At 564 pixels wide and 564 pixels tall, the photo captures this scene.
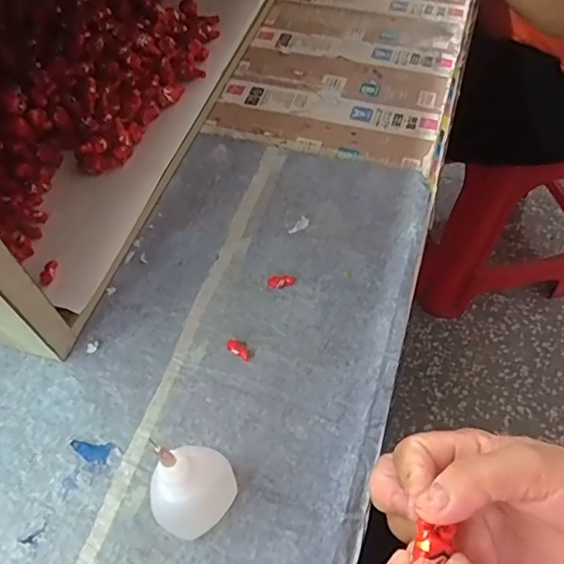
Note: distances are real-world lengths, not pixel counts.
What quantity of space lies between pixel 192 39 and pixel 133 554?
0.453 meters

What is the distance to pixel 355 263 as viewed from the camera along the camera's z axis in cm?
39.2

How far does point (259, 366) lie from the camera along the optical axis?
349 mm

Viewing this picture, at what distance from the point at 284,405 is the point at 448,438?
0.343 ft

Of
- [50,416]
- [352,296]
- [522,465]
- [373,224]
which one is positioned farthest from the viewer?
[373,224]

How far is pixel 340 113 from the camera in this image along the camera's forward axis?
49.0cm

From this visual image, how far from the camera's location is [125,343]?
0.361m

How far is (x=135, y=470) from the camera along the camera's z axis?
1.028ft

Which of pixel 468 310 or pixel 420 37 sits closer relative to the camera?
pixel 420 37

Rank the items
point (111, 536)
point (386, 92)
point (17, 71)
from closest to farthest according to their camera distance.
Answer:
point (111, 536)
point (17, 71)
point (386, 92)

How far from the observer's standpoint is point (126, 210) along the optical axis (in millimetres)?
420

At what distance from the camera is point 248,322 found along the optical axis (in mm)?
369

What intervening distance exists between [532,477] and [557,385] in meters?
0.963

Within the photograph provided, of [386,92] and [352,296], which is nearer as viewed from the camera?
[352,296]

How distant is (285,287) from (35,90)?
27.8cm

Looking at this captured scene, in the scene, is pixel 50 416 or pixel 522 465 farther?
pixel 50 416

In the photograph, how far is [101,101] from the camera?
17.73 inches

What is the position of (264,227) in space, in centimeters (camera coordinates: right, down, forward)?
(-1.4, -4.4, 41.5)

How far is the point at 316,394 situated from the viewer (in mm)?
337

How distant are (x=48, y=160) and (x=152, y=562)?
1.061ft

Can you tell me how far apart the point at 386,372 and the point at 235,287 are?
124 mm

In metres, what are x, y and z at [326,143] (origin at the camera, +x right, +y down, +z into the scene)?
(0.040, -0.125, 0.467)

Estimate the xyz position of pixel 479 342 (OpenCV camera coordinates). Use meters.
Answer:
(0.433, 0.132, 1.136)
